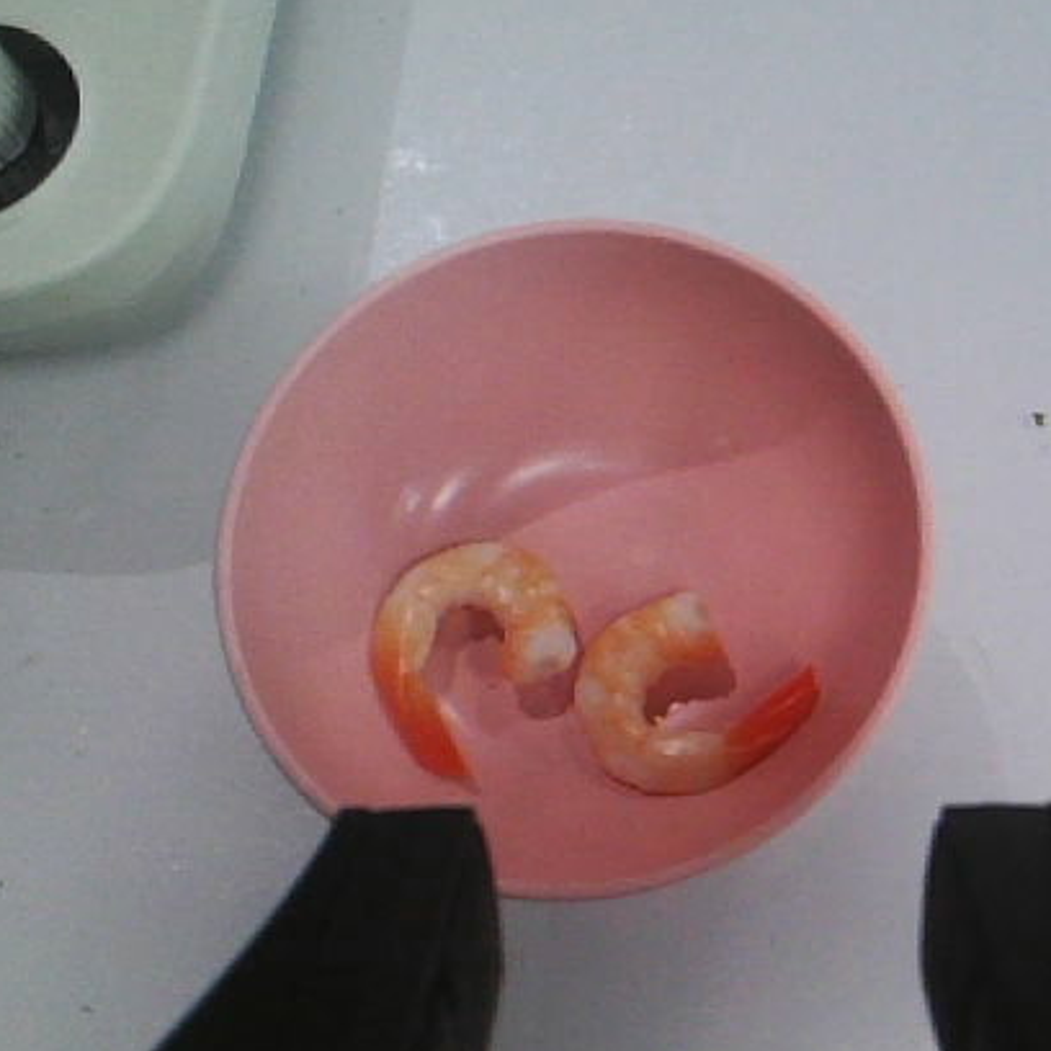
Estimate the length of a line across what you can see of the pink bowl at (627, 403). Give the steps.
Real size ≈ 13.1 cm
Edges: (261, 413), (893, 693)
Apparent size = √((893 − 261)² + (693 − 413)²) = 691 px
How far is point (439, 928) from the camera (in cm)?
9.0
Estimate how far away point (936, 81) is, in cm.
33.2
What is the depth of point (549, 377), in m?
0.280
